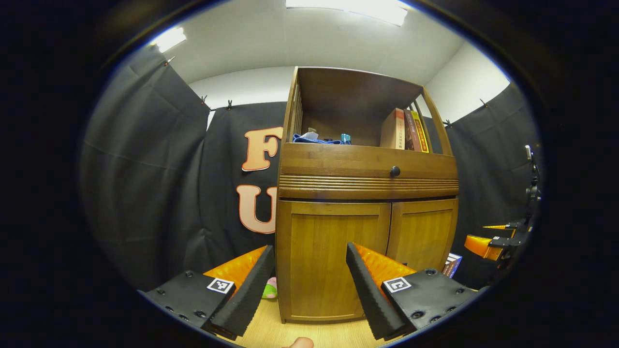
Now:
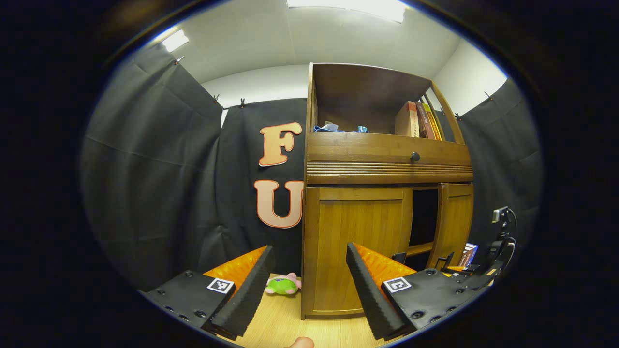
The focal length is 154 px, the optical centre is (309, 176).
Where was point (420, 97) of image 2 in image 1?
[410, 104]
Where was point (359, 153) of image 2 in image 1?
[335, 167]
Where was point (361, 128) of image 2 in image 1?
[343, 137]
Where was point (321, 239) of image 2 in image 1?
[294, 251]
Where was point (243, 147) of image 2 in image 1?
[227, 151]
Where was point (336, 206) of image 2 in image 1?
[309, 220]
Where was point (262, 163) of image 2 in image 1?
[245, 167]
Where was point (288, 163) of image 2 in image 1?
[271, 168]
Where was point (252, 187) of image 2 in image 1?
[234, 192]
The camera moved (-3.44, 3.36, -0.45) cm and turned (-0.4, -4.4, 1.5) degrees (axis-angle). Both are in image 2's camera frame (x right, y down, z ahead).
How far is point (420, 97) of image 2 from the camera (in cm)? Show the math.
Same point in image 1: (410, 104)
Lens distortion: too large to triangulate
Depth ≈ 56.4 cm
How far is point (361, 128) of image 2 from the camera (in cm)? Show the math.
Same point in image 1: (343, 137)
Lens distortion: too large to triangulate
Depth ≈ 61.9 cm
